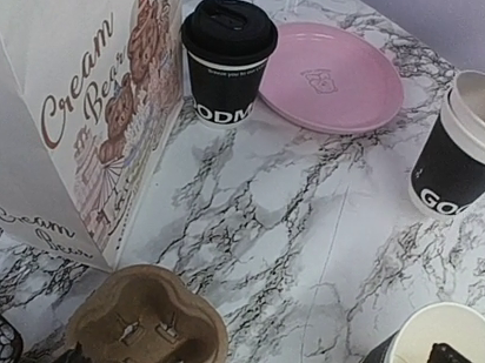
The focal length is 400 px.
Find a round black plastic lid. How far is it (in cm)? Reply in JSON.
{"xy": [227, 31], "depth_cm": 33.1}
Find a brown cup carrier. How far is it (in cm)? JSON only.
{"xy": [154, 340], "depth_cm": 28.9}
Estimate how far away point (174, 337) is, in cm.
29.1
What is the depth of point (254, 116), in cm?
44.0
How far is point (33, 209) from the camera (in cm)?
24.7
